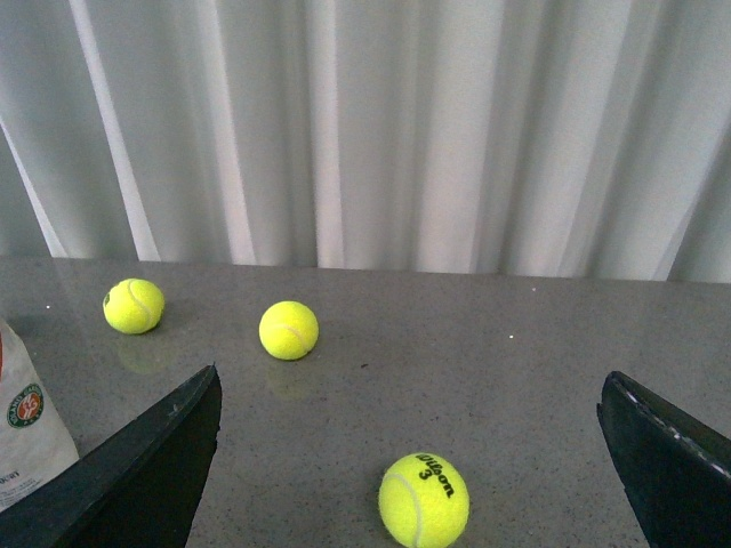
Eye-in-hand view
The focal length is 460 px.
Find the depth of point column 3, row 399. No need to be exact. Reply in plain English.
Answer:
Along the camera's viewing axis, point column 3, row 399 is 27 centimeters out.
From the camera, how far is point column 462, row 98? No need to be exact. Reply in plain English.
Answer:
Point column 462, row 98 lies at roughly 60 centimeters from the camera.
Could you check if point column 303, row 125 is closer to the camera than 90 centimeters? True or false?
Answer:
true
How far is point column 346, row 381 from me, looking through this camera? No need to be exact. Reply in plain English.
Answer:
The distance between the lens and point column 346, row 381 is 50 centimeters.
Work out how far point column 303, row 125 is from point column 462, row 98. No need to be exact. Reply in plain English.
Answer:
Going straight from point column 303, row 125 to point column 462, row 98 covers 22 centimeters.
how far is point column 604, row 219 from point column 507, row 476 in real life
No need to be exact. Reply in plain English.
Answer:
The 3D distance between point column 507, row 476 and point column 604, row 219 comes to 47 centimeters.
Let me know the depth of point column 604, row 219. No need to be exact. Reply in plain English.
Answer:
Point column 604, row 219 lies at roughly 70 centimeters from the camera.
